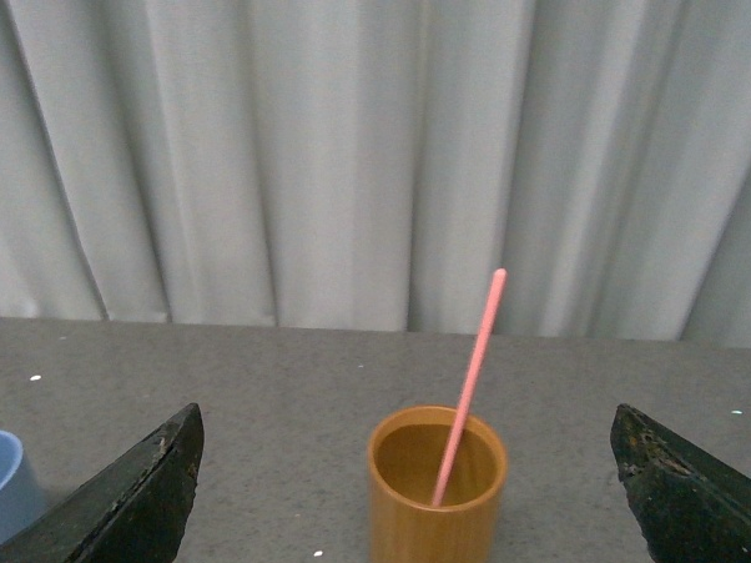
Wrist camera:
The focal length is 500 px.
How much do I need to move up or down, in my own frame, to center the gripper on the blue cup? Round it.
0.18 m down

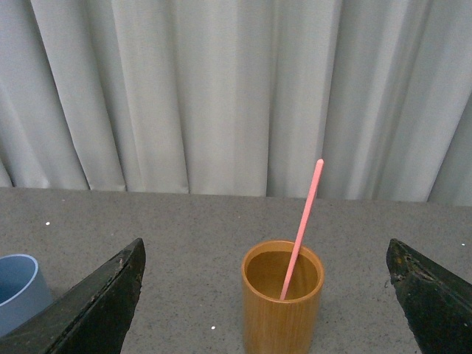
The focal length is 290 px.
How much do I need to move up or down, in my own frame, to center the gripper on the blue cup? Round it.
0.19 m down

